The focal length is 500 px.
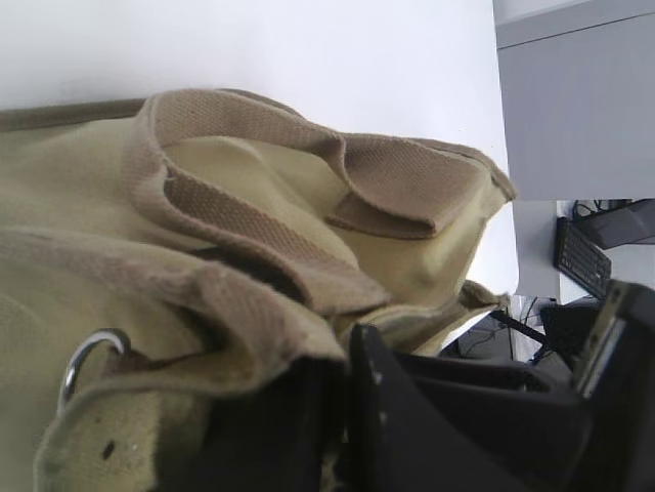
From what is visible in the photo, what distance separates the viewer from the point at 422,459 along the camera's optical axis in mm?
68

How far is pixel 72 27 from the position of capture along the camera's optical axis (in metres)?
0.218

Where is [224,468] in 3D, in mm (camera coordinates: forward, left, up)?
(64, 13, -30)

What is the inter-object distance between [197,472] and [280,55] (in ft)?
0.955

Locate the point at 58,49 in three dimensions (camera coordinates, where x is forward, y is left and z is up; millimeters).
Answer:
(214, 113, 75)

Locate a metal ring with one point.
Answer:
[86, 360]

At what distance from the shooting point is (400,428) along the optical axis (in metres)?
0.076

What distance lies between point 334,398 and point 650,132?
32.96 inches

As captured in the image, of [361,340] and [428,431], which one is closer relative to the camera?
[428,431]

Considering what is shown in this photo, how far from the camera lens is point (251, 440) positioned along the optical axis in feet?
0.237

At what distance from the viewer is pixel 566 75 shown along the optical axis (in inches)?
31.37

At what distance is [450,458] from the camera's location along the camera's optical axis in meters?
0.068

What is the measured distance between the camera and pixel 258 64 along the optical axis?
30.4 cm

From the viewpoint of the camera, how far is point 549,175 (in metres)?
0.861

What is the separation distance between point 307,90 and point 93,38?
145 millimetres

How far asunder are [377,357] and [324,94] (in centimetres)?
28.1

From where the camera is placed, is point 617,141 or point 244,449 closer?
point 244,449
